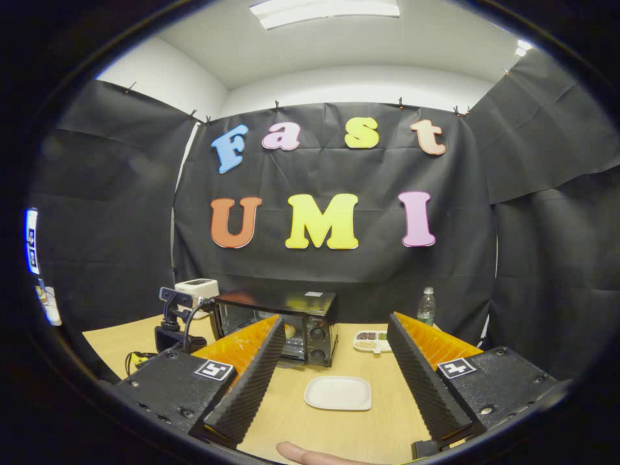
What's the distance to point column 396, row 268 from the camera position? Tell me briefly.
Close to 888 mm.
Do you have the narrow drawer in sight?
no
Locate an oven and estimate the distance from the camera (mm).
column 318, row 341, 456 mm
